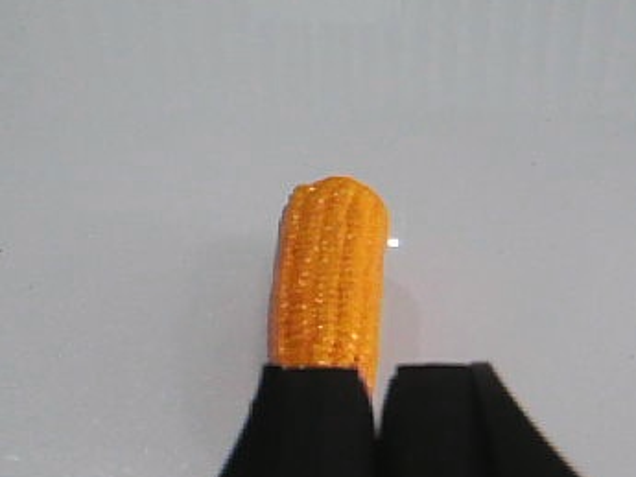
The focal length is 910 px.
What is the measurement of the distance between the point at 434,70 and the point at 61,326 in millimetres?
307

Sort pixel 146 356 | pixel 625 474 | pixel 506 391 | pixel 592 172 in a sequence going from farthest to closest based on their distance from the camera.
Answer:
pixel 592 172 → pixel 146 356 → pixel 625 474 → pixel 506 391

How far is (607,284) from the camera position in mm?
395

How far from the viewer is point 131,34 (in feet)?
2.074

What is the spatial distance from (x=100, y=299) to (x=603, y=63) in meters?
0.370

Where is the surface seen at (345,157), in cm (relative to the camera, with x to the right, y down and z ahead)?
(1.5, -4.4, 48.9)

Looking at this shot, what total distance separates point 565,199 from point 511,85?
135 mm

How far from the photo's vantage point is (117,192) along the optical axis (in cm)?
46.3

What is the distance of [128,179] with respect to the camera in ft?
1.552

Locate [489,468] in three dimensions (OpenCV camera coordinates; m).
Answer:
(0.018, 0.024, 0.096)

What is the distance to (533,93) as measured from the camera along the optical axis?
1.812 feet

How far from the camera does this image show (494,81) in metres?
0.565

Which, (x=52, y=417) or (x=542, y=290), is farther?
(x=542, y=290)

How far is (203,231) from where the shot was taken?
433 millimetres

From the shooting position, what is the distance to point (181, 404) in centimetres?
34.2

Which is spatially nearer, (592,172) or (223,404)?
(223,404)

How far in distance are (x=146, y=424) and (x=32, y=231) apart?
0.142 m

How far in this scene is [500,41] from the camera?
0.621 m

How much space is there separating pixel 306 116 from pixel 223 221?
116mm

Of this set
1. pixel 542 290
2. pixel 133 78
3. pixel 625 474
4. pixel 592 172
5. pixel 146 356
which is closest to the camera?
pixel 625 474

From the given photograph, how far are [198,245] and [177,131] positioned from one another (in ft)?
0.377

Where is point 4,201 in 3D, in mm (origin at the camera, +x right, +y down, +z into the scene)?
(-154, -19, 456)

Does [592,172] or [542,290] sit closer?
[542,290]
